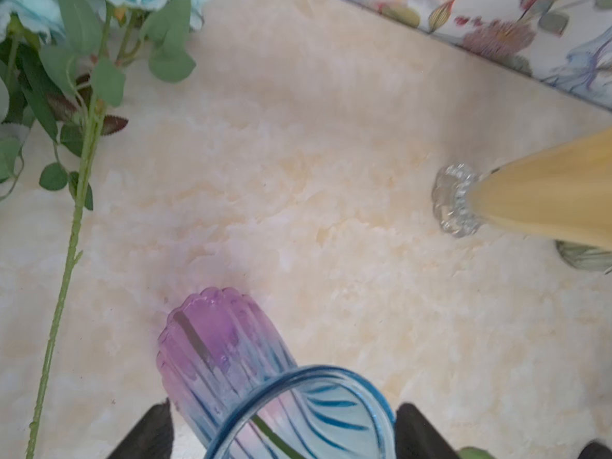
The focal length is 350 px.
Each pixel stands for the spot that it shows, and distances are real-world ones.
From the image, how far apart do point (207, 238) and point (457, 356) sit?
37.0cm

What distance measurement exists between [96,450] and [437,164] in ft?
1.558

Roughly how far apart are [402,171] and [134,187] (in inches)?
12.08

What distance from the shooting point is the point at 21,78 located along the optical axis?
243 mm

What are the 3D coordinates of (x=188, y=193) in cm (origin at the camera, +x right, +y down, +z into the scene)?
(-11.4, -3.3, 33.1)

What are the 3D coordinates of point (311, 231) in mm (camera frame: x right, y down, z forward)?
(4, 2, 388)

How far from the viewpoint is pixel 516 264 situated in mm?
537

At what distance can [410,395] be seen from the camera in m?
0.455

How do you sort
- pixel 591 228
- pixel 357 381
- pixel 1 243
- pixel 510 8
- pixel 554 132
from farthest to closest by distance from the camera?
pixel 554 132
pixel 510 8
pixel 591 228
pixel 1 243
pixel 357 381

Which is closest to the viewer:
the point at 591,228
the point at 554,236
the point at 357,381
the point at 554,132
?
the point at 357,381

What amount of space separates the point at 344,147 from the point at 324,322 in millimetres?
188

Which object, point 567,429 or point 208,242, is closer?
point 208,242

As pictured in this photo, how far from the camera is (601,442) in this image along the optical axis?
64.2cm

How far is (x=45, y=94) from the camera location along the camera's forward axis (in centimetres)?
24.9

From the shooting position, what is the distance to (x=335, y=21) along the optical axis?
39.6 cm

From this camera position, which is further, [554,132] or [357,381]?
[554,132]

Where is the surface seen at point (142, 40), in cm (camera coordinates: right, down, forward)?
(-13.1, -14.1, 27.0)

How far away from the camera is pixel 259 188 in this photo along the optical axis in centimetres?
36.1

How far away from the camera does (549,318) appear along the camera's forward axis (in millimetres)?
575

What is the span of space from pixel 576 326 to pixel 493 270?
0.726 feet

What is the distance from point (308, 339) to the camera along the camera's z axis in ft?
1.277

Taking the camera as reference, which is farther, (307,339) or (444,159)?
(444,159)

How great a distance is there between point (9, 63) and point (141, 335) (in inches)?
8.91
